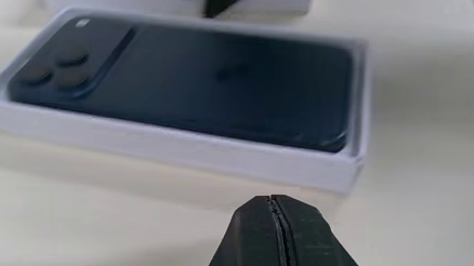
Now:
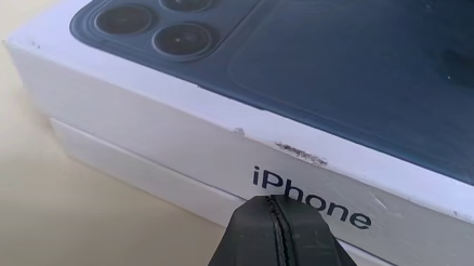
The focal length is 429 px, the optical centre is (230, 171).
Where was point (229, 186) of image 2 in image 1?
[95, 122]
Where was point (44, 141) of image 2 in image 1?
out of view
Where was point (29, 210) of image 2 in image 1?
out of view
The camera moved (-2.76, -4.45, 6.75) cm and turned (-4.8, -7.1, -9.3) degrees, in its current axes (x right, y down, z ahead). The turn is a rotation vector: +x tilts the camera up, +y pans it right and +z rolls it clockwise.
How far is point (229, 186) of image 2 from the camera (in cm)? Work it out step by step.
Same point in image 1: (95, 122)
Lens distortion: small
With the camera's turn undone = (95, 122) rotated by (4.8, 7.1, 9.3) degrees = (162, 71)
Shift in y = 71 - 186 = -115 px
Pixels from centre = 71 - 171 = -100 px
Depth = (focal length * move down - pixels from centre * move ahead) / shift = (429 * (-4.45) - (-100) * 6.75) / (-115) = (-1909.05 - (-675)) / (-115) = -1234.05 / (-115) = 10.7 cm
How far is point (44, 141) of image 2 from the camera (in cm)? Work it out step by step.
Same point in image 1: out of view, so can't triangulate
Estimated depth ~ 14.8 cm
